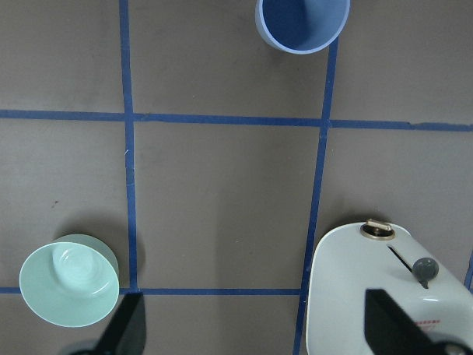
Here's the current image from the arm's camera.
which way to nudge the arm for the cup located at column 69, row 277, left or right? left
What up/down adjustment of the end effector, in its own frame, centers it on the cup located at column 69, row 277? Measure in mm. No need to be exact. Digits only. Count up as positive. -118
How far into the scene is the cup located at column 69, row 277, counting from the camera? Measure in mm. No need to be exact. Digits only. 481
